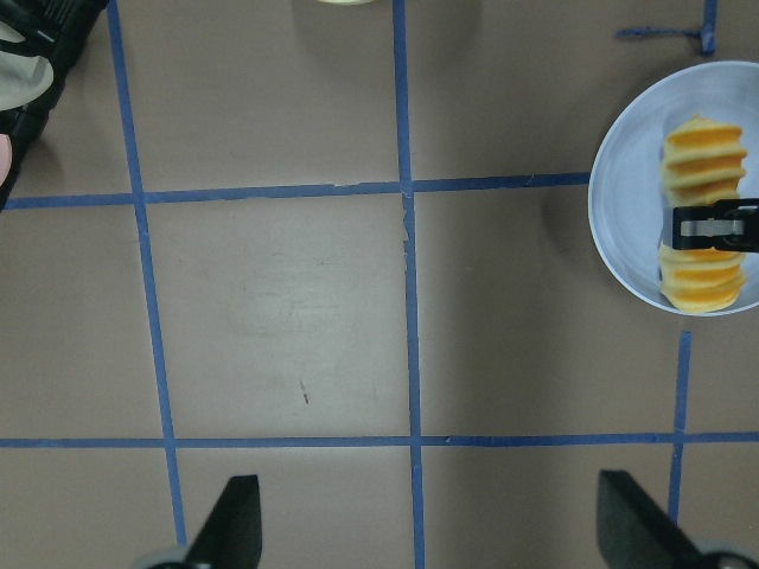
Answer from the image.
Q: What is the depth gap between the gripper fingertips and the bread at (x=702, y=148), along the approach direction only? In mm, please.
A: 269 mm
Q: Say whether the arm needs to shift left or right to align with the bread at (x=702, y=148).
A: right
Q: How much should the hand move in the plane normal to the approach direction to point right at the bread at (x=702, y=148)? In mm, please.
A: 225 mm to the right, then 132 mm up
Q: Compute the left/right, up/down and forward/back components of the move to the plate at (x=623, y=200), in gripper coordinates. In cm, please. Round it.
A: 18 cm to the right, then 9 cm up, then 31 cm forward
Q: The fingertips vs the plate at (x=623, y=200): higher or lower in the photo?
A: lower
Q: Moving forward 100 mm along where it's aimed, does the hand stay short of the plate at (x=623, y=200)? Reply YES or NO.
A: YES
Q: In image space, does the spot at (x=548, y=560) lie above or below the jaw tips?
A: below
